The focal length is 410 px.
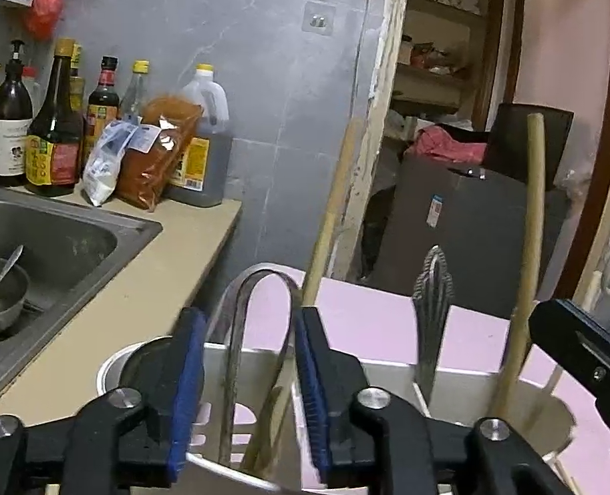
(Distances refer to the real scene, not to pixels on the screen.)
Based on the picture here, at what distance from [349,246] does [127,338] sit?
23.76 inches

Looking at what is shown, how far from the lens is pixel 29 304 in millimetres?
530

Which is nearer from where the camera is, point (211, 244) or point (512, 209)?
point (211, 244)

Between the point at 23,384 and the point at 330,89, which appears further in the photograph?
the point at 330,89

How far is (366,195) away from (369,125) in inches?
5.61

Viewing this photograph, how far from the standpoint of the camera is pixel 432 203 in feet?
4.370

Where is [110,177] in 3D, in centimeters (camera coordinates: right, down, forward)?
(-31.2, -11.2, 60.2)

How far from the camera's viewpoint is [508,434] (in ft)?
0.237

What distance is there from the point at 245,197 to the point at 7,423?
30.01 inches

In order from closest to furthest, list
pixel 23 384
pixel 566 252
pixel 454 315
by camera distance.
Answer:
pixel 23 384 → pixel 454 315 → pixel 566 252

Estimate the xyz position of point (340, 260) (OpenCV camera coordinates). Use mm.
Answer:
(76, 28, 878)

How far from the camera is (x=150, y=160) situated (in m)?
0.635

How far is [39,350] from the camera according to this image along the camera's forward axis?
10.57 inches

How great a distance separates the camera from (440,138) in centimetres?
181.9

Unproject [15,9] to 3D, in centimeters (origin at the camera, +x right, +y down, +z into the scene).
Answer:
(-55.3, -46.7, 55.2)

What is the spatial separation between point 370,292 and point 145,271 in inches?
10.81

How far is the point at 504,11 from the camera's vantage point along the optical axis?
1.722 metres

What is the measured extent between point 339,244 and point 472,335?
0.435 metres

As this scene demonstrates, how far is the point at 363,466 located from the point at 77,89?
76.6 centimetres

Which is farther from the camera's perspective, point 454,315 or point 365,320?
point 454,315

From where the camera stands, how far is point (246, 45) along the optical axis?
707 mm

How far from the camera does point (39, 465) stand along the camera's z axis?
5.9cm

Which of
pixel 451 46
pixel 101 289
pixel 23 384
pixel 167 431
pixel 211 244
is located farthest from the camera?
pixel 451 46
